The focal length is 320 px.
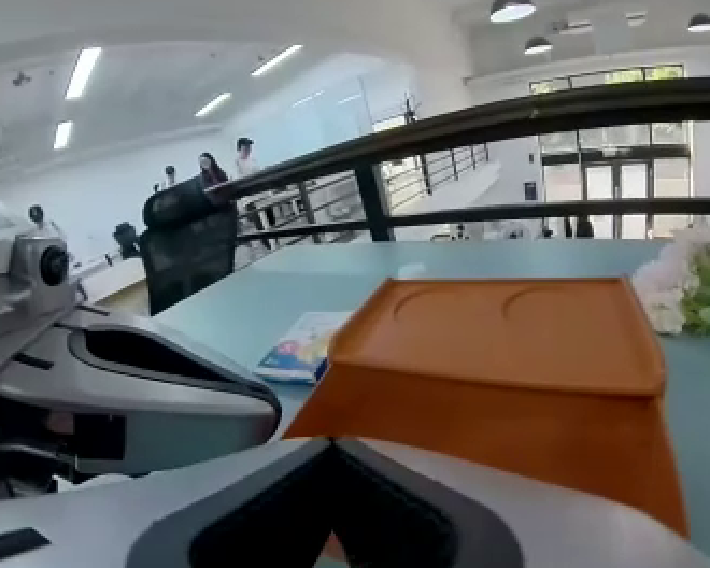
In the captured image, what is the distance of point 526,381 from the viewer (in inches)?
7.61

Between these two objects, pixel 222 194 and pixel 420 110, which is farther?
pixel 420 110

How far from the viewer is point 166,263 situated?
1212 mm

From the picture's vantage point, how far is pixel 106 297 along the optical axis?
113.2 cm

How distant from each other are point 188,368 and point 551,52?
5.917 meters

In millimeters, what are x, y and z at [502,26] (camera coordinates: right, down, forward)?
(2151, -3662, 3699)

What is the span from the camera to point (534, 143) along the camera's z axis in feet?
16.208

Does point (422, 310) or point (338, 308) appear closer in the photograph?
point (422, 310)

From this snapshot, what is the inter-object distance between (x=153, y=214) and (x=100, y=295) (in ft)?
1.405

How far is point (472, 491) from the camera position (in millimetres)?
70

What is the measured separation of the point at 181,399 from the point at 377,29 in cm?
471.6

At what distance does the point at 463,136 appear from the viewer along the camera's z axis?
2.066 feet

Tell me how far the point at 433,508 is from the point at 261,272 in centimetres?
76.6

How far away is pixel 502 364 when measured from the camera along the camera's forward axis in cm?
21.4

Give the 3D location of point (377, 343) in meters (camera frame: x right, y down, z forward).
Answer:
(0.019, 0.051, 0.275)

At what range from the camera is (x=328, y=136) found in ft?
15.435

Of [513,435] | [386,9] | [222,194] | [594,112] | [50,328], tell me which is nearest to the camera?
[50,328]

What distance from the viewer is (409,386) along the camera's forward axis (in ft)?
0.823

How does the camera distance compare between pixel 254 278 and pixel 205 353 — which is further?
pixel 254 278

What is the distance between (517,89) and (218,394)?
5.814 meters

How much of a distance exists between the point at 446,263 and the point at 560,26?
534.0cm

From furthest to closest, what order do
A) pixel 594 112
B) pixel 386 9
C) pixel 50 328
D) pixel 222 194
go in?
pixel 386 9 → pixel 222 194 → pixel 594 112 → pixel 50 328

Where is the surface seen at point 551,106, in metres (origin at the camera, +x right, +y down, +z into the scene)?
(0.373, -0.331, 0.513)
